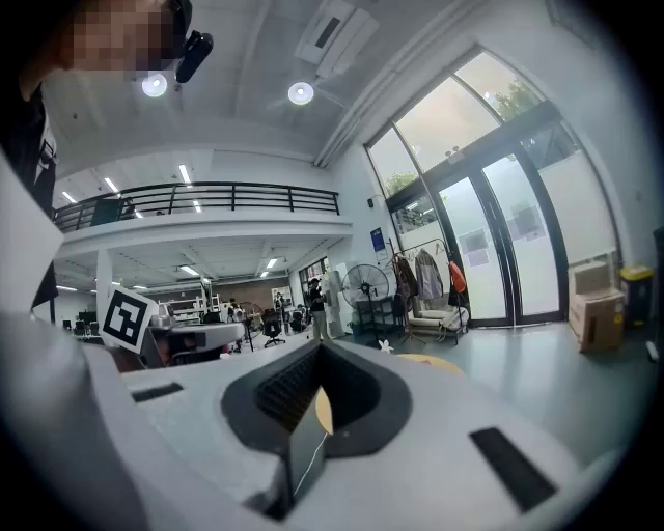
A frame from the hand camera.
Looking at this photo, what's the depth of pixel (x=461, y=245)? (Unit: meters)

It's about 2.020 meters away.

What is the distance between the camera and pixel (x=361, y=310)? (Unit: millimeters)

The depth is 3302 millimeters.

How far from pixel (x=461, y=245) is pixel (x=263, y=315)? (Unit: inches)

roughly 186.1 inches

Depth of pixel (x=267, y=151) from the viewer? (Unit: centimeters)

Close to 334.6 centimeters.

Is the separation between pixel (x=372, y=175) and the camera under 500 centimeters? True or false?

True.

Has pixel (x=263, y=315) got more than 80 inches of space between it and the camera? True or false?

True.

